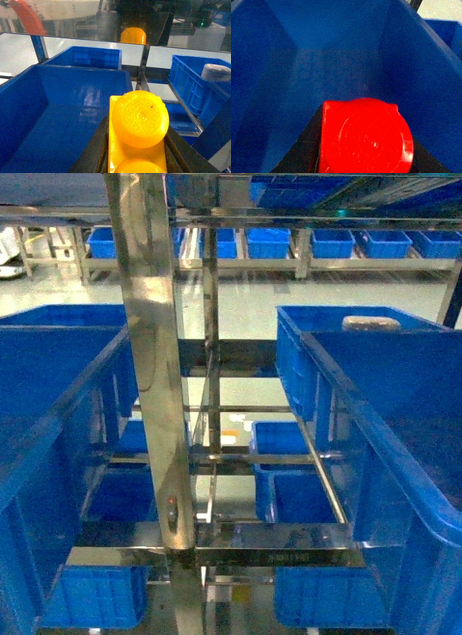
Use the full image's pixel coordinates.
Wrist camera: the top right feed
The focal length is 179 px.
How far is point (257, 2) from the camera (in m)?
0.407
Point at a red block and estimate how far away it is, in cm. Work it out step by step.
Location: (365, 138)
Endpoints: (321, 135), (411, 135)
Size in pixels = 411 - 321 = 90 px
Real size ≈ 3.4 cm
Depth = focal length * real size / size in pixels = 179 * 3.4 / 90 = 6.8 cm
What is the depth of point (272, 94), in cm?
39.4
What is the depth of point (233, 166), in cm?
28.2
